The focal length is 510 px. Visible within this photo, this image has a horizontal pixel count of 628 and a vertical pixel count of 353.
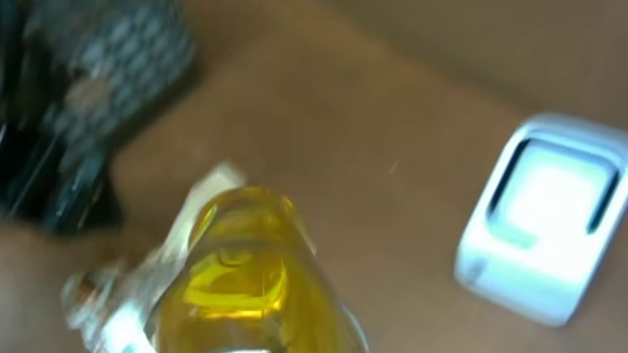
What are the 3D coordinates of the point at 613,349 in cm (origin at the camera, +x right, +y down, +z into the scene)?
(22.0, 12.8, 38.7)

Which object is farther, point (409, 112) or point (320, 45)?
point (320, 45)

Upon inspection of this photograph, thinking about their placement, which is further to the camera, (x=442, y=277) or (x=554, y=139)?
(x=442, y=277)

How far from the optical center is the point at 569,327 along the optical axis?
403 mm

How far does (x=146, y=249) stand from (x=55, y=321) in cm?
12.5

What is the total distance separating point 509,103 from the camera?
0.550m

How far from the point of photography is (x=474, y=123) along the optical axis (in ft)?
1.793

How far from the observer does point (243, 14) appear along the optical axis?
0.780 metres

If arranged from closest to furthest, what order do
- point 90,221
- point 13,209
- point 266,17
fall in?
point 13,209 → point 90,221 → point 266,17

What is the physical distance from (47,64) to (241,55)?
392 millimetres

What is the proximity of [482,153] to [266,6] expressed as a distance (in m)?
0.424

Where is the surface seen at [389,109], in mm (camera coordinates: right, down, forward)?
(83, -75, 586)

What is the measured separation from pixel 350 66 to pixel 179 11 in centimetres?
21.9

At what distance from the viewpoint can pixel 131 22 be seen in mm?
556

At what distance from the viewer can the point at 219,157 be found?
1.984 feet

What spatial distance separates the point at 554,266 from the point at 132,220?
17.18 inches

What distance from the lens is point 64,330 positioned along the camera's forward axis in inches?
19.96

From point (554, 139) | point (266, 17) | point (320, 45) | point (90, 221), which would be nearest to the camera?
point (90, 221)

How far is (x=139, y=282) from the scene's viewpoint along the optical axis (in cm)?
48.5

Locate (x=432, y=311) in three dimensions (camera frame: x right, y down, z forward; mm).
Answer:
(100, 115, 433)

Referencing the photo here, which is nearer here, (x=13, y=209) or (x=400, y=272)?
(x=13, y=209)

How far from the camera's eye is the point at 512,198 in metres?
0.398

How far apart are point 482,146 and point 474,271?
15.9 cm
